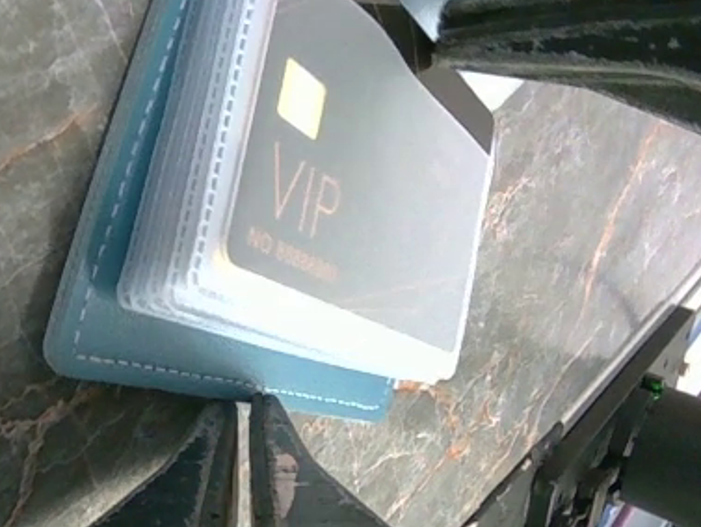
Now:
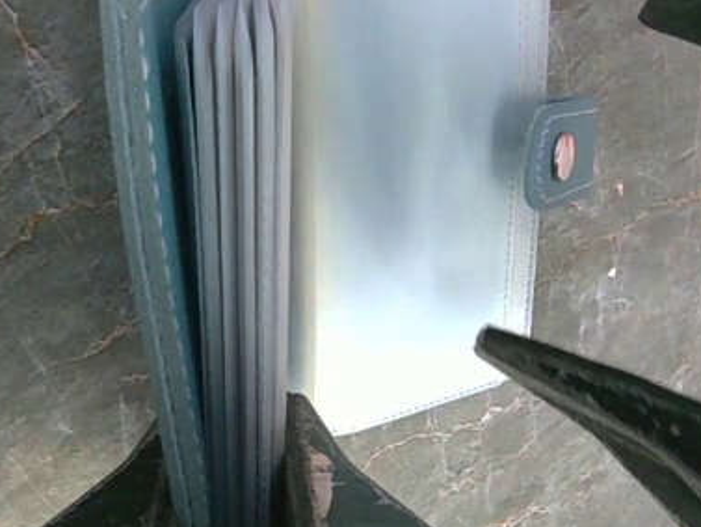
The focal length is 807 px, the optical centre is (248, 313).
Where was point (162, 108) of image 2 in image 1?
moved
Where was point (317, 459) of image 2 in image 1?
on the gripper
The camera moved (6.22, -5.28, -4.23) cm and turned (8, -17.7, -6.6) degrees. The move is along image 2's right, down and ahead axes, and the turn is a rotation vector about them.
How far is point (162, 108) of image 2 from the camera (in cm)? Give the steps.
Match in image 1: it moved, so can't triangulate
Depth ≈ 9.8 cm
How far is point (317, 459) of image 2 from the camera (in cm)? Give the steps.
Match in image 1: it moves with the camera, so can't triangulate
Depth ≈ 11.0 cm
